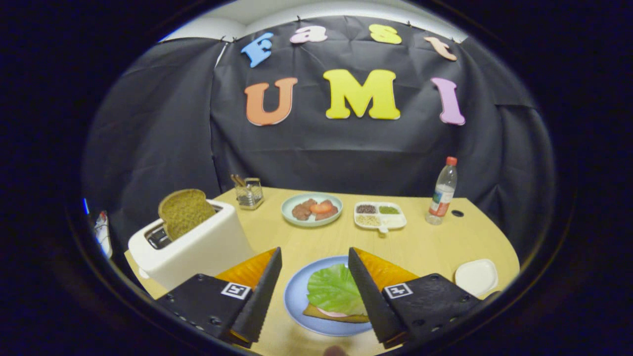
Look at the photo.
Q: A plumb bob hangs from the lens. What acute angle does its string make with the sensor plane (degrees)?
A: 16 degrees
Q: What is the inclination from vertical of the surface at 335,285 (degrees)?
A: 81 degrees
